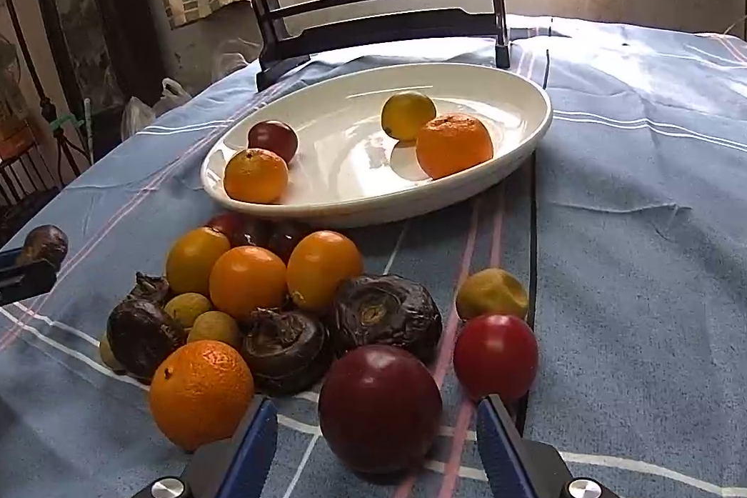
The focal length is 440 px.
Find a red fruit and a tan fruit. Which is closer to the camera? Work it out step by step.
Red fruit: at (381, 404), depth ~ 12.6 cm
Tan fruit: at (492, 291), depth ~ 16.6 cm
Comparison: 12.6 < 16.6
Closer to the camera: red fruit
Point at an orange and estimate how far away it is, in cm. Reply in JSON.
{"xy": [203, 388], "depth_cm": 14.4}
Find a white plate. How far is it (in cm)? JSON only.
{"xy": [349, 175], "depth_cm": 29.5}
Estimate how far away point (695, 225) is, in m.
0.187
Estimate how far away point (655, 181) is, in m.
0.233
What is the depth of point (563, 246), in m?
0.208
